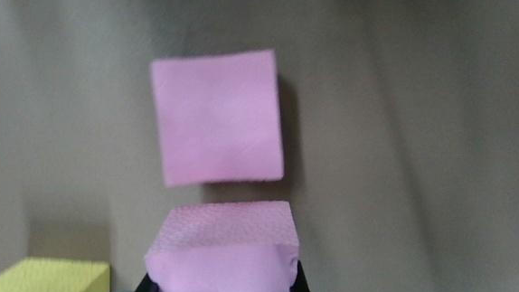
If the picture were flipped upside down, would the yellow cube at column 39, row 282 be above the pink block at column 215, row 102?
a. yes
b. no
a
To swap the places of the pink block at column 215, row 102 and the yellow cube at column 39, row 282, which way in the image must the pink block at column 215, row 102 move, left or right?
a. left
b. right
a
If the camera photo were rotated 360 degrees, which side of the yellow cube at column 39, row 282 would the pink block at column 215, row 102 appear on: right or left?
a. left
b. right
b
Suppose the gripper picks items starting from the bottom of the frame and working up. Which of the pink block at column 215, row 102 or the yellow cube at column 39, row 282 does it pick first?
a. the yellow cube
b. the pink block
a
